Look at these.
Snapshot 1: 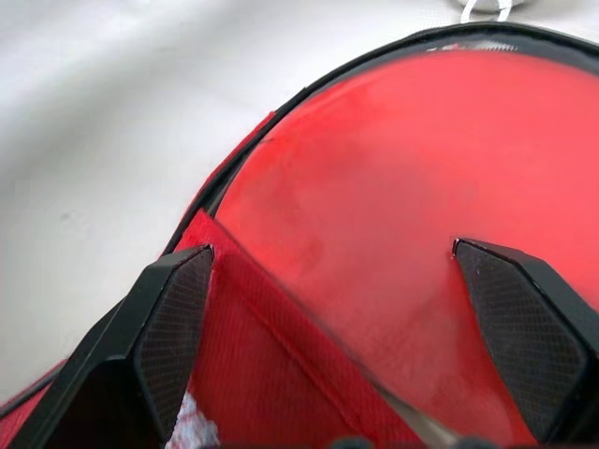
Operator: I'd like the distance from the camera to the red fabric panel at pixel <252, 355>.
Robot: From the look of it, the red fabric panel at pixel <252, 355> is 3.7 in from the camera.
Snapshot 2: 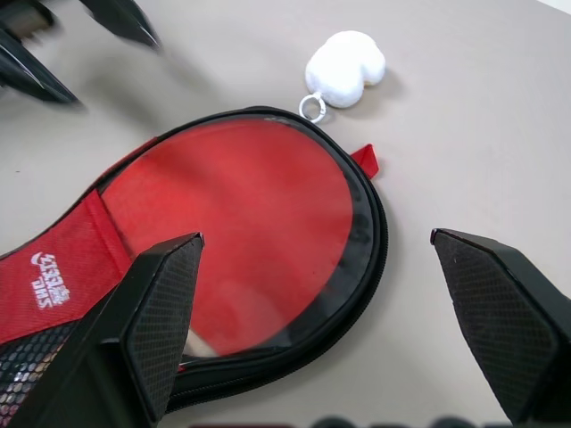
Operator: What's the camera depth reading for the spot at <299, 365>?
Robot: The distance between the lens and the spot at <299, 365> is 6.7 in.
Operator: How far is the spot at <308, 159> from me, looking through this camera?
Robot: The spot at <308, 159> has a depth from the camera of 8.7 in.
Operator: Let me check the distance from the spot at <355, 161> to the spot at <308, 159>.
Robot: The actual distance between the spot at <355, 161> and the spot at <308, 159> is close to 1.2 in.
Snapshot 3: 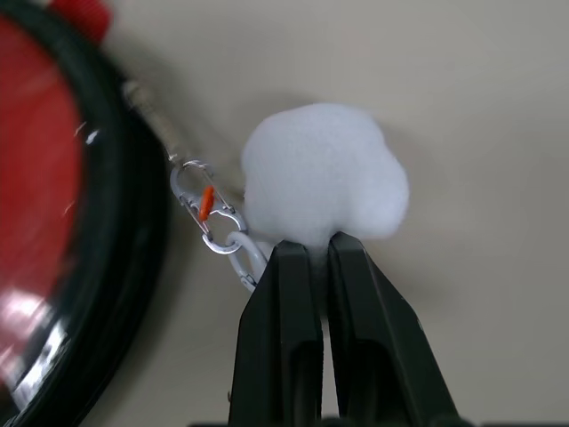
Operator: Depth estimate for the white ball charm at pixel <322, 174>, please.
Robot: The depth of the white ball charm at pixel <322, 174> is 3.5 in.
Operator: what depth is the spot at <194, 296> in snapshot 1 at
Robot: The camera is separated from the spot at <194, 296> in snapshot 1 by 3.4 in.
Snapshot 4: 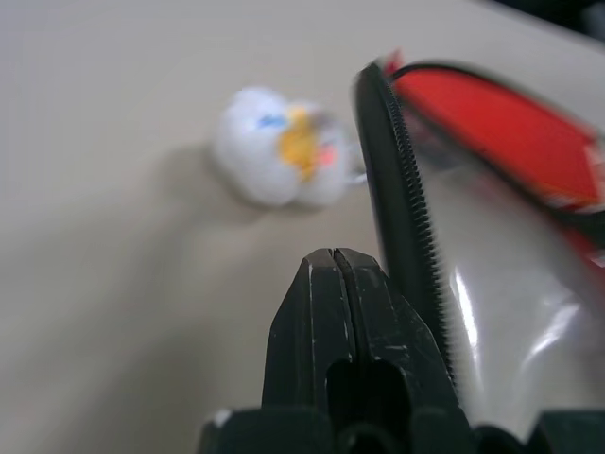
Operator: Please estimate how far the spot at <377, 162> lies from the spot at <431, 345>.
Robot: Straight-line distance, the spot at <377, 162> to the spot at <431, 345>: 1.9 in.
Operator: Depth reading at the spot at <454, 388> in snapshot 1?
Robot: The spot at <454, 388> in snapshot 1 appears at a camera distance of 3.5 in.
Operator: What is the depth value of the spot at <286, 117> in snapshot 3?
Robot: Looking through the camera, the spot at <286, 117> in snapshot 3 is about 3.7 in away.
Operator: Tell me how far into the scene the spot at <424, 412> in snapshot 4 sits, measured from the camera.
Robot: The distance from the camera to the spot at <424, 412> in snapshot 4 is 2.2 in.
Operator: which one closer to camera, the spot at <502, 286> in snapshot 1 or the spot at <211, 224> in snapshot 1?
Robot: From the camera's viewpoint, the closer of the spot at <502, 286> in snapshot 1 and the spot at <211, 224> in snapshot 1 is the spot at <502, 286> in snapshot 1.
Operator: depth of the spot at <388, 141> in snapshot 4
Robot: Relative to the camera, the spot at <388, 141> in snapshot 4 sits at a depth of 3.8 in.
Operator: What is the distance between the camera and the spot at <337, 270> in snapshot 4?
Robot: From the lens, the spot at <337, 270> in snapshot 4 is about 3.1 in away.
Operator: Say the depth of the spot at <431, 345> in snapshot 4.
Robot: The distance between the lens and the spot at <431, 345> in snapshot 4 is 2.5 in.
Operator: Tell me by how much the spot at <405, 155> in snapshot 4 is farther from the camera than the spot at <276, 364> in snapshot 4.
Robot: Taking the spot at <276, 364> in snapshot 4 as the reference, the spot at <405, 155> in snapshot 4 is farther away by 1.2 in.
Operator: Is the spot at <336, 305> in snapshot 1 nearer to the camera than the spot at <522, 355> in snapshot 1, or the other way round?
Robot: Of the spot at <522, 355> in snapshot 1 and the spot at <336, 305> in snapshot 1, the one in front from the camera's view is the spot at <522, 355> in snapshot 1.
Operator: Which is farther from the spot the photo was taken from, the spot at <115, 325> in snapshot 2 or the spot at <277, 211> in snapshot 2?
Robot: When the spot at <115, 325> in snapshot 2 and the spot at <277, 211> in snapshot 2 are compared by camera distance, the farther is the spot at <277, 211> in snapshot 2.
